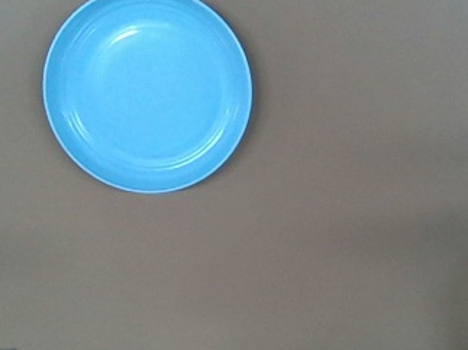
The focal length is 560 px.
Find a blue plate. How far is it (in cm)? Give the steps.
Position in the image: (148, 88)
Edges: (42, 89), (252, 89)
Size in the image = 252 - 42 = 210 px
Physical size ≈ 20.2 cm
Depth = focal length × physical size / size in the image = 560 × 20.2 / 210 = 53.9 cm
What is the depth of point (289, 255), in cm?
60.3
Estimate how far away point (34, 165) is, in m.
0.579
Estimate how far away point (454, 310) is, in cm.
61.9
